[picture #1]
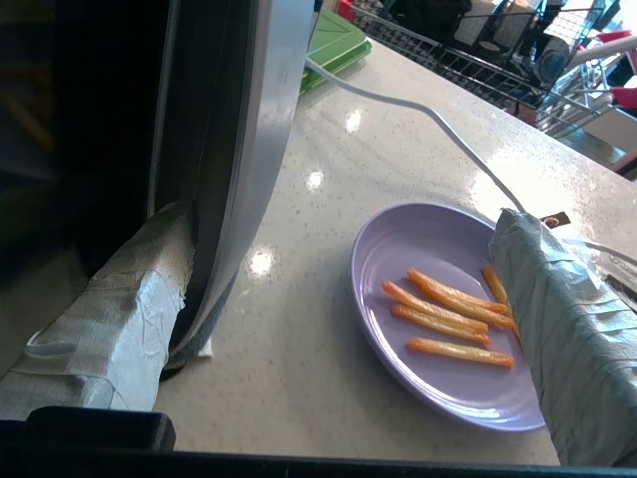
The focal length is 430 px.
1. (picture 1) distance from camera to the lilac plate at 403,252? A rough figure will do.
367 mm
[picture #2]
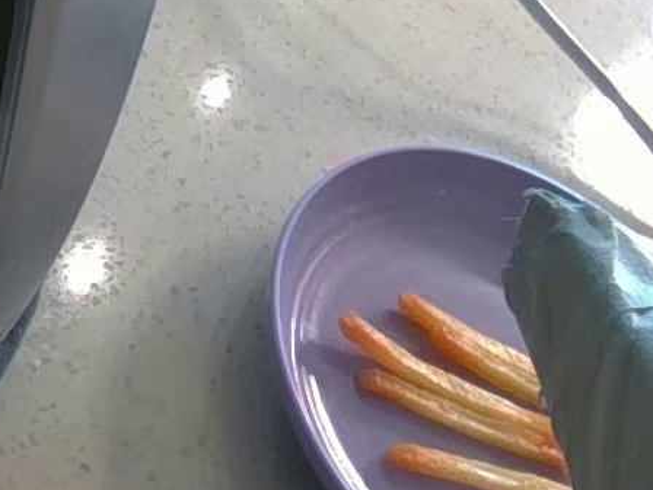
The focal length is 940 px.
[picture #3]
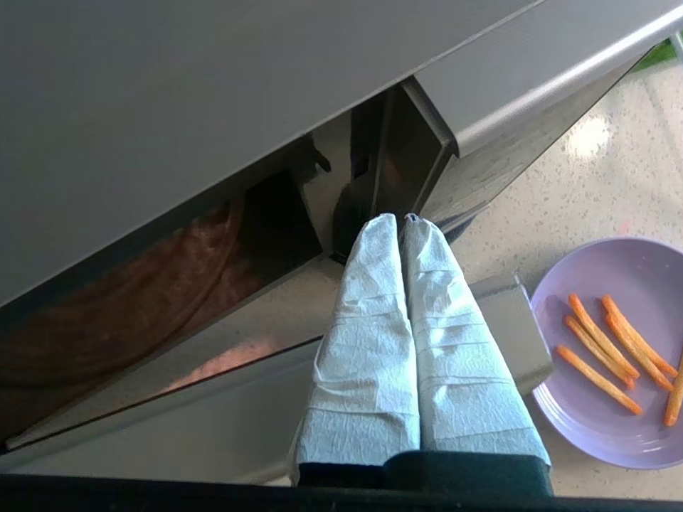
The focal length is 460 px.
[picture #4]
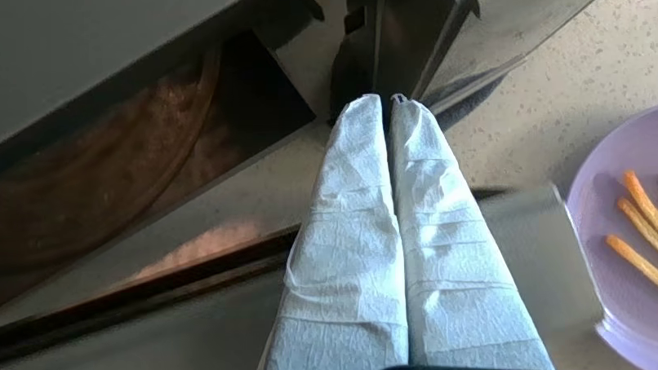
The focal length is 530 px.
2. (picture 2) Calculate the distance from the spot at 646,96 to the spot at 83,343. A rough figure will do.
349 mm
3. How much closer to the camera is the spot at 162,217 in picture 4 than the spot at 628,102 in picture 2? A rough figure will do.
123 mm
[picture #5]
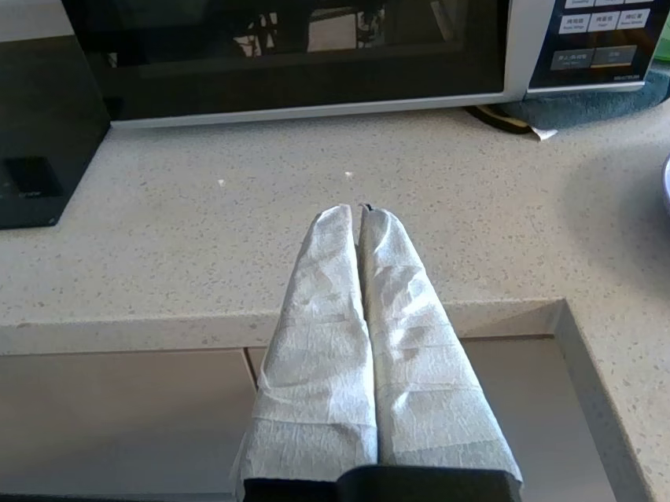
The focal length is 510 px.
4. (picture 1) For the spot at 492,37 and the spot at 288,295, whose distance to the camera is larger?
the spot at 492,37
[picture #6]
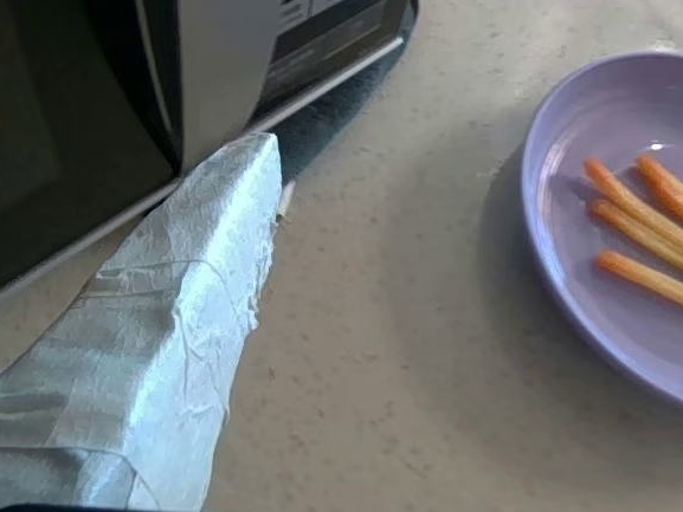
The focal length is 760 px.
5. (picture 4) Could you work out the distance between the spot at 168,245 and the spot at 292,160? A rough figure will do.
113 mm
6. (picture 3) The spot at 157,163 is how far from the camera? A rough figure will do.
139 mm
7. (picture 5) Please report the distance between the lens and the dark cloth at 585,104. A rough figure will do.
471 mm
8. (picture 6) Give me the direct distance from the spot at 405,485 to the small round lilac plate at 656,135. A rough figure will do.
220 mm
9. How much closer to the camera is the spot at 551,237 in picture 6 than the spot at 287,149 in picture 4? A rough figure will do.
54 mm
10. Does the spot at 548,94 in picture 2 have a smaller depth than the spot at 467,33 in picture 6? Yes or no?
no
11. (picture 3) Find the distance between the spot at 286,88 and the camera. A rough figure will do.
142 mm
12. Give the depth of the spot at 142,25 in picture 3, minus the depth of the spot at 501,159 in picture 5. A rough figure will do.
-284 mm
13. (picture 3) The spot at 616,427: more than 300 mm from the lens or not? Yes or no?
yes
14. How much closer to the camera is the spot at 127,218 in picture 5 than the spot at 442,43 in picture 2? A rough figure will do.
95 mm
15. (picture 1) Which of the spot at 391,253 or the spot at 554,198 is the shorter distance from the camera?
the spot at 391,253
